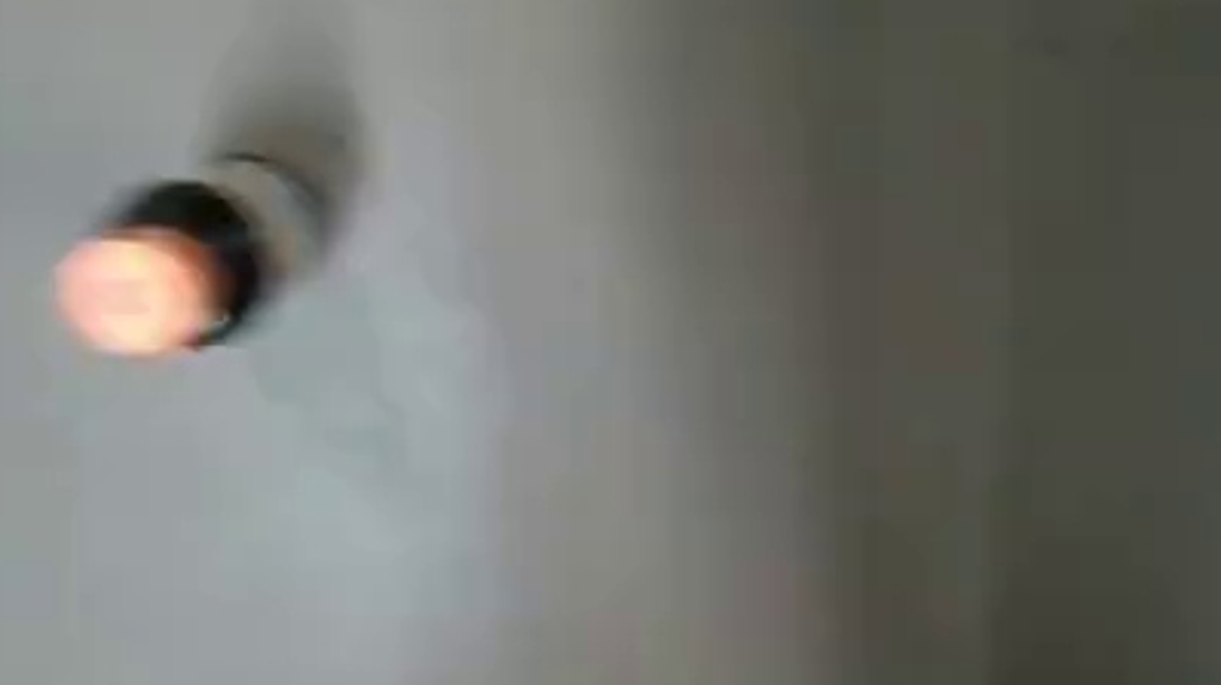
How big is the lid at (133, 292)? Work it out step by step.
Actual size: about 3.7 cm
Opposite edges: (59, 292), (221, 292)
Apparent size = 221 - 59 = 162 px
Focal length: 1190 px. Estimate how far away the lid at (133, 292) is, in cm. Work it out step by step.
Distance from the camera = focal length * actual size / apparent size = 1190 * 3.7 / 162 = 27.2 cm
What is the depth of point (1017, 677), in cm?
42.3
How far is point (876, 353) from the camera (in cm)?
38.7
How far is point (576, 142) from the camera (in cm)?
36.6
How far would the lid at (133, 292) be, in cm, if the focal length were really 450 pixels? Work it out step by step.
Distance from the camera = focal length * actual size / apparent size = 450 * 3.7 / 162 = 10.3 cm
